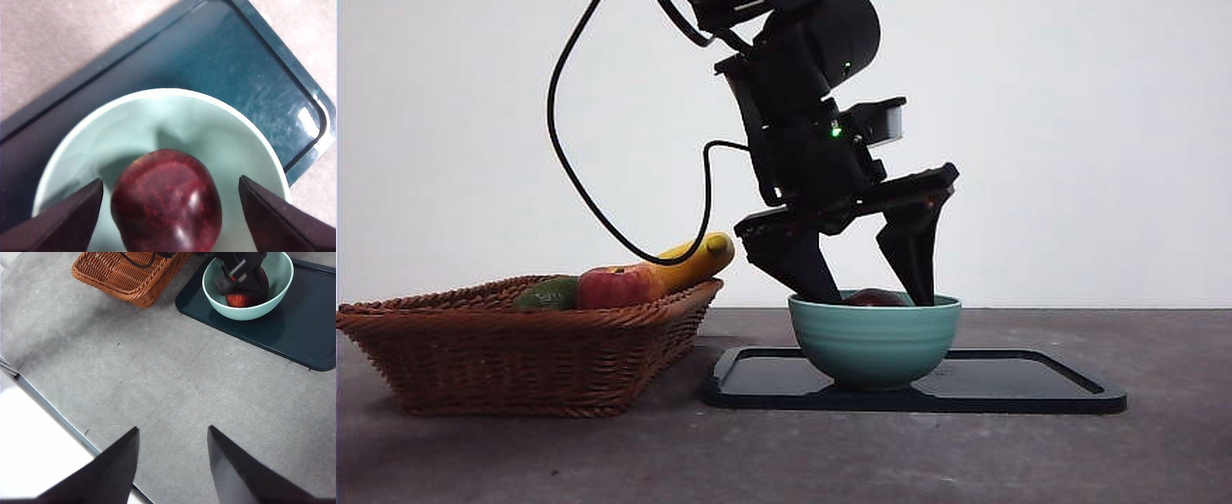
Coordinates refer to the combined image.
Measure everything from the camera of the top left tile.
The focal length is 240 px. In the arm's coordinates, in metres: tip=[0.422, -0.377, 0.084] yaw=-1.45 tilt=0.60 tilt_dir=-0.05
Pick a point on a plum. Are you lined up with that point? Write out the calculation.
Plum: pixel (167, 201)
Going straight down, the gripper lands at: (173, 183)
Offset right in the image ≈ -0.005 m
Offset up in the image ≈ -0.007 m
Image right, in the arm's axes = (cos(yaw), sin(yaw)) = (cos(-1.45), sin(-1.45)) = (0.121, -0.993)
Image up, in the arm's axes = (-sin(yaw), cos(yaw)) = (0.993, 0.121)
Move = offset right × image right + offset up × image up = -0.005 × (0.121, -0.993) + (-0.007) × (0.993, 0.121) = (-0.008, 0.004) m
Target = tip + move = (0.422, -0.377) + (-0.008, 0.004) = (0.414, -0.373) m
Length of the move = √((-0.008)² + 0.004²) = 0.009 m
Lined up (within 0.02 m)? 0.009 < 0.02, so yes
